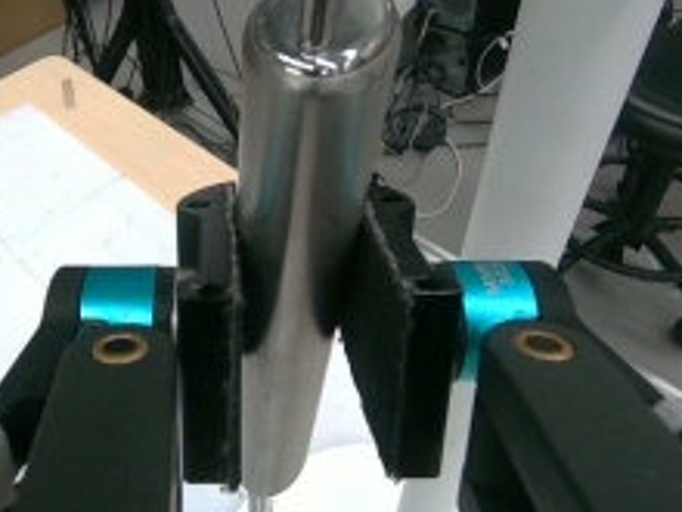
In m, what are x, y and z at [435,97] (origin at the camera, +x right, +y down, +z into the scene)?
(0.237, -0.411, 1.789)

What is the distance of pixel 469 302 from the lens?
0.277 ft

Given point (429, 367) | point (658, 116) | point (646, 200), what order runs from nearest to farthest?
point (429, 367) < point (658, 116) < point (646, 200)

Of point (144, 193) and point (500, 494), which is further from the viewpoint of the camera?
point (144, 193)

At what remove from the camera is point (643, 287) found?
4.706 ft

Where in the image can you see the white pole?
(615, 41)

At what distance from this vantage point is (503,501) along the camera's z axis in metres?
0.077

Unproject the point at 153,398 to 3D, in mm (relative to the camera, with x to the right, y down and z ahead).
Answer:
(-17, 13, 59)

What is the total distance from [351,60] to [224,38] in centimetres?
215.9

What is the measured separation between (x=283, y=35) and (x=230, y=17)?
2276 mm

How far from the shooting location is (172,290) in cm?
8.1

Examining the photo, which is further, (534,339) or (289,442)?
(289,442)

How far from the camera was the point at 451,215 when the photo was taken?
1.571 m

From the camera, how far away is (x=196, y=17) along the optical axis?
217.9 centimetres

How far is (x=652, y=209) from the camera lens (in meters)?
1.302

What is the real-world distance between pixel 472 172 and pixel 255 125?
163.6 cm

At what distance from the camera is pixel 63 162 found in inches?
25.72

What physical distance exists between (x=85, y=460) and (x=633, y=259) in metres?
1.499
